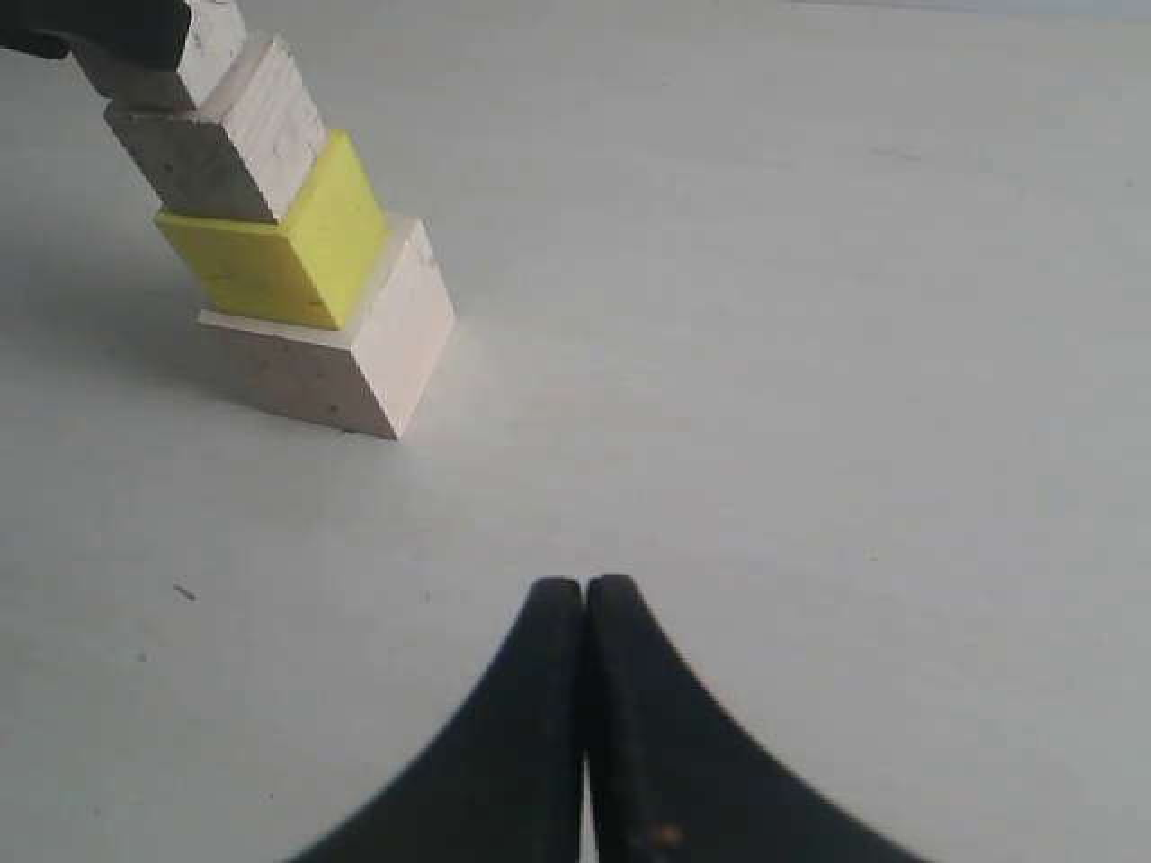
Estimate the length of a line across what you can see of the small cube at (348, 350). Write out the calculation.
Actual span ≈ 11.4 cm
Edges: (250, 399), (450, 301)
Apparent span = √((450 − 250)² + (399 − 301)²) = 223 px
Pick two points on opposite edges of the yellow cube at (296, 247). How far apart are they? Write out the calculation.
Actual span ≈ 8.3 cm
Edges: (205, 289), (380, 209)
Apparent span = √((380 − 205)² + (289 − 209)²) = 192 px
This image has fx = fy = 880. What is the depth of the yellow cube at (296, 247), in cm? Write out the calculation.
Distance from the camera = focal length × actual span ÷ apparent span = 880 × 8.3 ÷ 192 = 38.0 cm
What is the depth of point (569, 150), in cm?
55.7
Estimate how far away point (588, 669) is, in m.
0.10
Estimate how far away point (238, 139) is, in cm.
30.9
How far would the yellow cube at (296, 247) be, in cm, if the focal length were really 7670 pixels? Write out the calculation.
Distance from the camera = focal length × actual span ÷ apparent span = 7670 × 8.3 ÷ 192 = 331.6 cm
